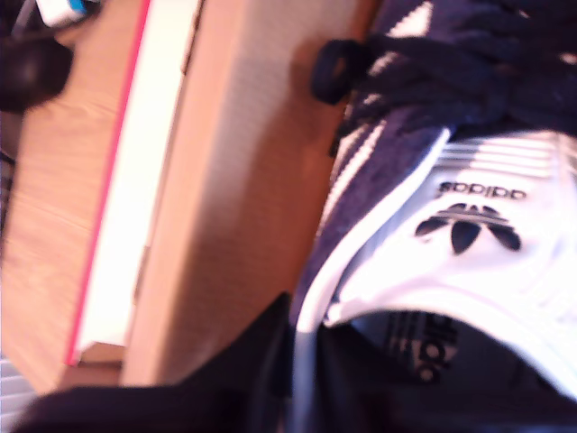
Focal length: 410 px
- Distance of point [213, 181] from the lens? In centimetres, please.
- around 14.9 centimetres
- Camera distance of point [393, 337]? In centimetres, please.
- around 12.4 centimetres
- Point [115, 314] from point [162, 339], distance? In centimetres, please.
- around 20.8 centimetres
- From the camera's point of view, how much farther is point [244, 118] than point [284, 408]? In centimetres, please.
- around 5.7 centimetres
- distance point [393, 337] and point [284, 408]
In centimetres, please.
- around 4.3 centimetres
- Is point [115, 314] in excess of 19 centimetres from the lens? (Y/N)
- Y
